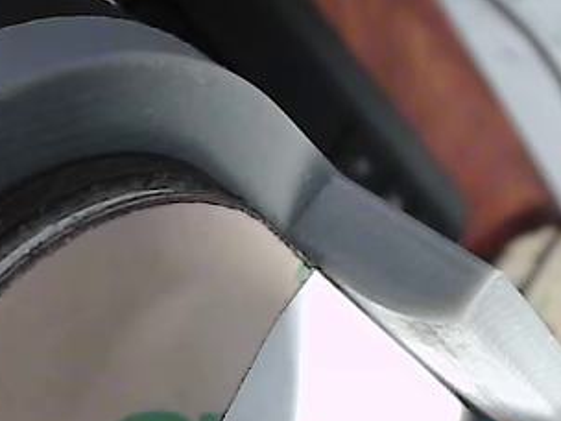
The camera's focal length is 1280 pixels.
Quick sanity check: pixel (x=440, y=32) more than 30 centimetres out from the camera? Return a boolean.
true

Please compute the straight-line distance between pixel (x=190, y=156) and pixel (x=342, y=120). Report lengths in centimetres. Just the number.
56.5

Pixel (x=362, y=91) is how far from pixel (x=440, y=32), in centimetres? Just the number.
6.7

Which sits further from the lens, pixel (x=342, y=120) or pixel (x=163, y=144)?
pixel (x=342, y=120)

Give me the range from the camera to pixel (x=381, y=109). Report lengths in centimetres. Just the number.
70.1

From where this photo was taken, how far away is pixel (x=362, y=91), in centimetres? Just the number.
68.1

